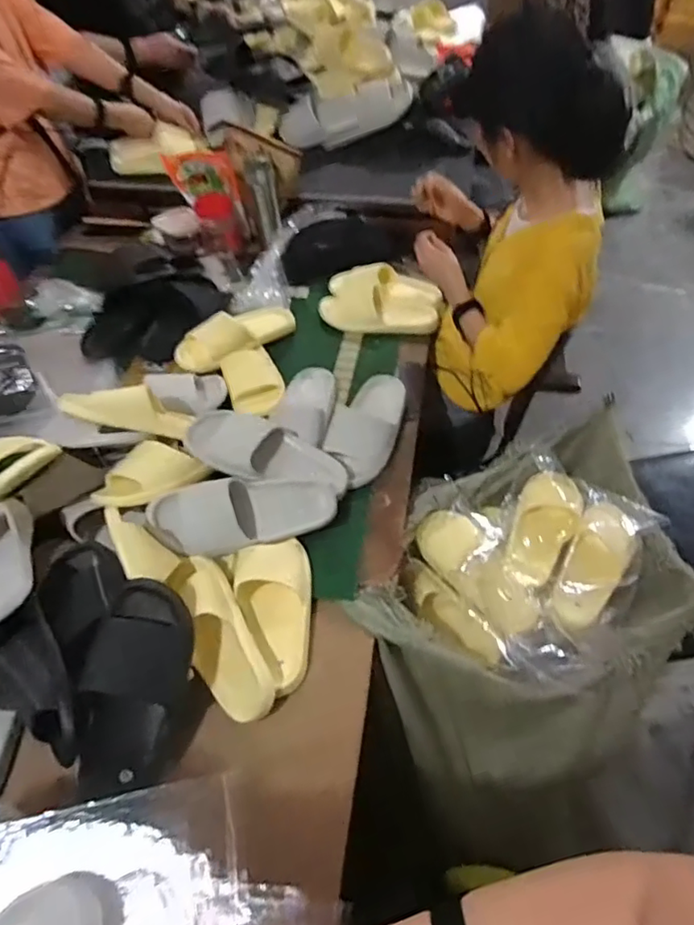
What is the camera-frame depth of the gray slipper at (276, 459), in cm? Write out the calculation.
Opposite edges: (184, 440), (348, 473)
Real size parallel to the image plane ≈ 28.0 cm
Size in pixels = √((348 − 184)² + (473 − 440)²) = 167 px
Focal length ≈ 560 px
Depth = focal length × real size ÷ size in pixels = 560 × 28.0 ÷ 167 = 93.9 cm
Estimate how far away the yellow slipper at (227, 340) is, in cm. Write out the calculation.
Opposite edges: (174, 362), (286, 308)
Real size parallel to the image plane ≈ 26.3 cm
Size in pixels = √((286 − 174)² + (362 − 308)²) = 124 px
Depth = focal length × real size ÷ size in pixels = 560 × 26.3 ÷ 124 = 118.8 cm
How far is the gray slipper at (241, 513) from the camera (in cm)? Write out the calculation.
Opposite edges: (152, 533), (332, 489)
Real size parallel to the image plane ≈ 28.2 cm
Size in pixels = √((332 − 152)² + (533 − 489)²) = 185 px
Depth = focal length × real size ÷ size in pixels = 560 × 28.2 ÷ 185 = 85.4 cm
